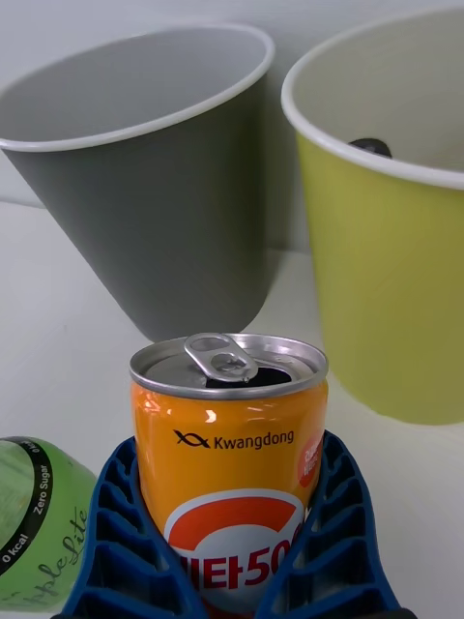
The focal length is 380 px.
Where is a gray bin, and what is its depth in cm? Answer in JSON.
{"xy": [159, 168], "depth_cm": 22.1}
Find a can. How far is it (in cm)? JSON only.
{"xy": [229, 455], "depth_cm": 7.5}
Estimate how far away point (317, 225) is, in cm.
22.2
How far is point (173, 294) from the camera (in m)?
0.319
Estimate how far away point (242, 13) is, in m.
0.295
